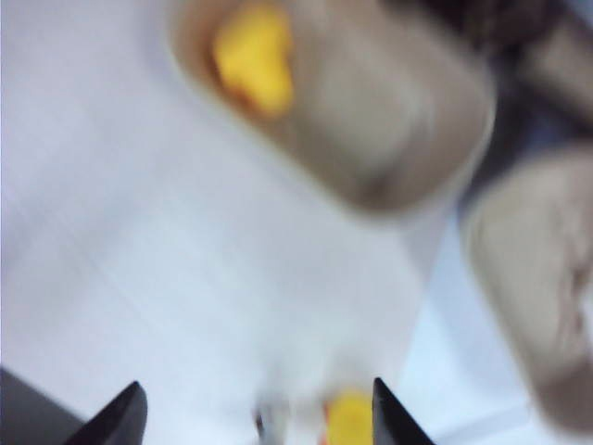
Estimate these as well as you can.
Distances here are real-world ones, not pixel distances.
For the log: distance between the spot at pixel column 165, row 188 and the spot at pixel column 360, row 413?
7.6 inches

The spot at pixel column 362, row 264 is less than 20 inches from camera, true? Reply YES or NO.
YES

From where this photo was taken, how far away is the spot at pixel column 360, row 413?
10.7 inches

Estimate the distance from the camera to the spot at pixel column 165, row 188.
10.9 inches

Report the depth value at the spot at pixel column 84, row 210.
10.8 inches

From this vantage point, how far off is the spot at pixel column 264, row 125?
10.6 inches

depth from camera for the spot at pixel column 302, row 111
10.7 inches

